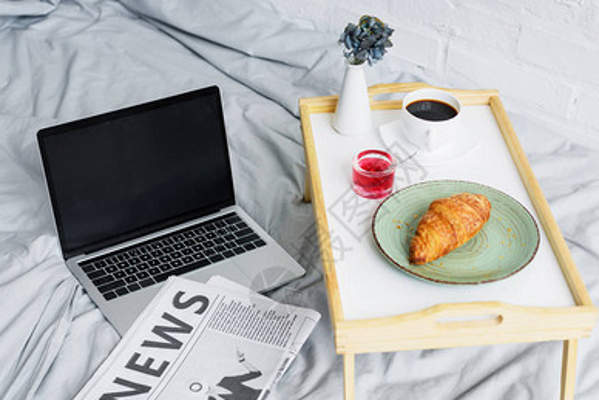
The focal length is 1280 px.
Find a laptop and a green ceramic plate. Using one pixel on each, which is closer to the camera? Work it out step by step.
Laptop: pixel (155, 204), depth ≈ 207.2 cm
Green ceramic plate: pixel (473, 255), depth ≈ 176.7 cm
Depths: 176.7 < 207.2
Closer to the camera: green ceramic plate
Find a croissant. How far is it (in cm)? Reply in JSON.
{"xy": [448, 226], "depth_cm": 173.6}
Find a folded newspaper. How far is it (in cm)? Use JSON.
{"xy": [198, 363], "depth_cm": 189.0}
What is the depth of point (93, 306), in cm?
199.4
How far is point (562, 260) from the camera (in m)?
1.750
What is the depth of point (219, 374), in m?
1.875
